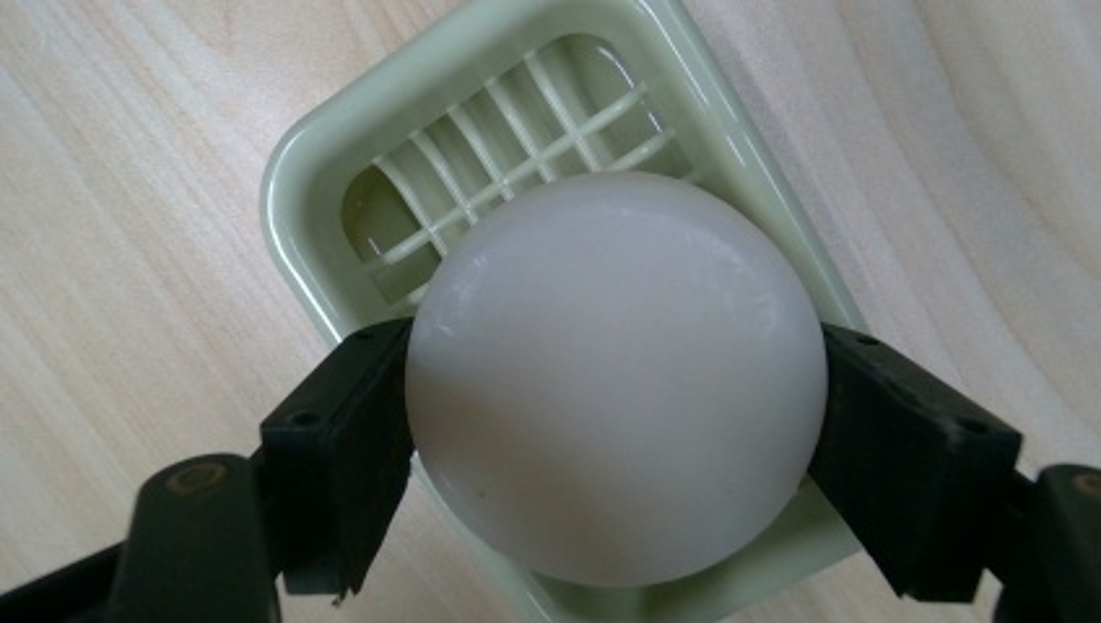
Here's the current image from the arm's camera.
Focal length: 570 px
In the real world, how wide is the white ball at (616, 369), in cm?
My estimate is 5.8 cm.

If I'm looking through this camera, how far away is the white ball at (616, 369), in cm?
I'd say 7.5 cm.

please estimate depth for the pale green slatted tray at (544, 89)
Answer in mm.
It's about 115 mm away.

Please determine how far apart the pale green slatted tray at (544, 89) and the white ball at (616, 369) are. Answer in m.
Around 0.067 m.

